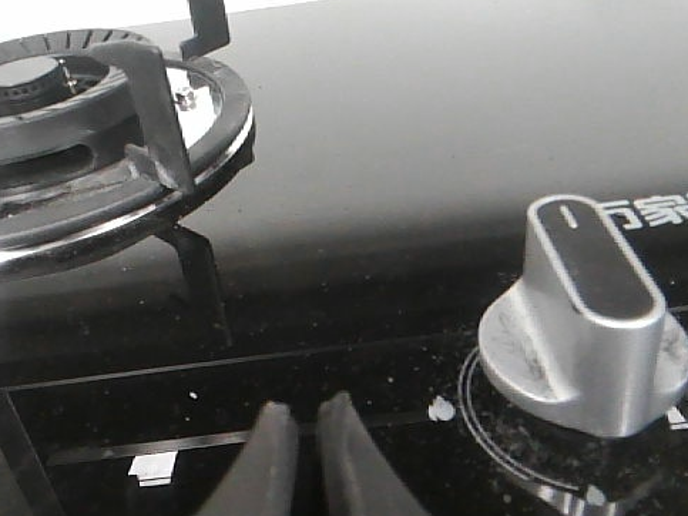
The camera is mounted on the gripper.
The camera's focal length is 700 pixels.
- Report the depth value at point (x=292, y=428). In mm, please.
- ~102 mm.
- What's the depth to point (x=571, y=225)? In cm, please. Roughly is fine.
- ~17 cm.
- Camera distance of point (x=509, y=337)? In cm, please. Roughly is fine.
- ~17 cm.
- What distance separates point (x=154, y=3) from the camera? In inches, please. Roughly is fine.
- ~23 in.
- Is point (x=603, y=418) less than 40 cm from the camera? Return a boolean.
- True
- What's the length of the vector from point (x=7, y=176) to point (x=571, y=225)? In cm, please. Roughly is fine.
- ~23 cm.
